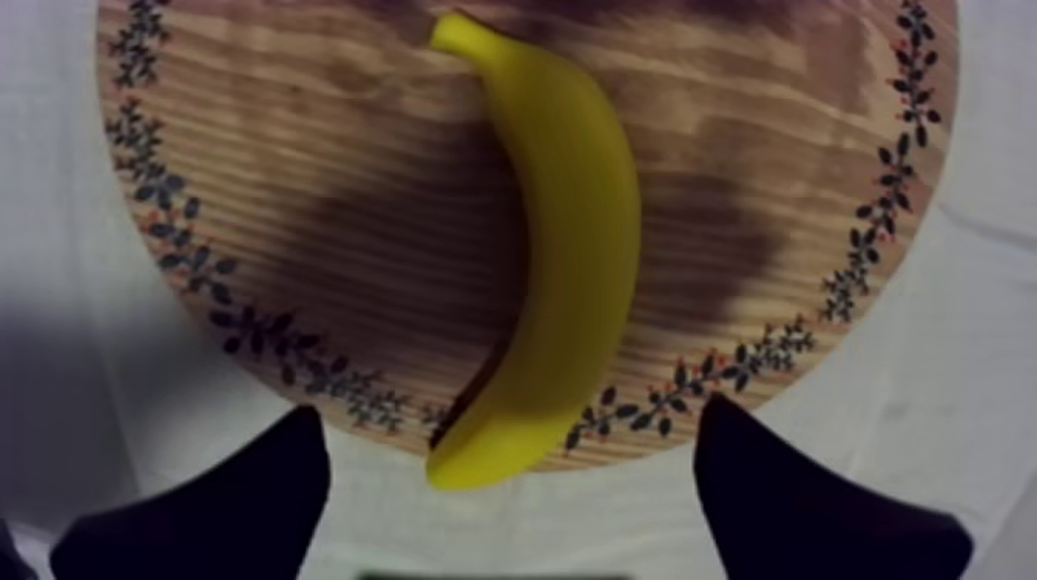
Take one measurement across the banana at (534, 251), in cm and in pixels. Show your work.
Actual span ~ 12.5 cm
Opposite edges: (532, 466), (537, 46)
Span in pixels = sqrt((537 - 532)**2 + (466 - 46)**2) = 420 px
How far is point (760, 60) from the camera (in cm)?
17.7
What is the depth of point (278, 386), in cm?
18.9
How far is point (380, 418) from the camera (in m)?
0.199
